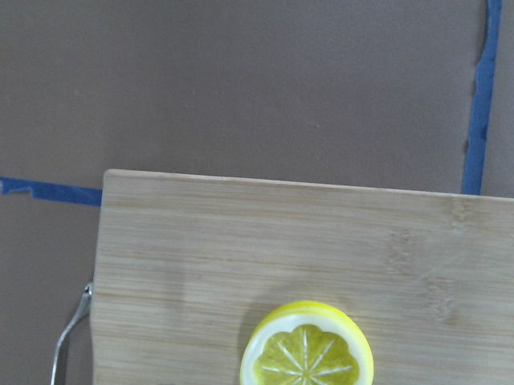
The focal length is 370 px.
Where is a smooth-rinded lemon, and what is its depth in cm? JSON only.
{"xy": [307, 342], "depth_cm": 17.2}
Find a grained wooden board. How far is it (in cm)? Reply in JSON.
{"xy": [201, 254], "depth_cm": 19.3}
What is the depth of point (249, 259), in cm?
19.2
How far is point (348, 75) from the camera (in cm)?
21.1
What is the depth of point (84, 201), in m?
0.216
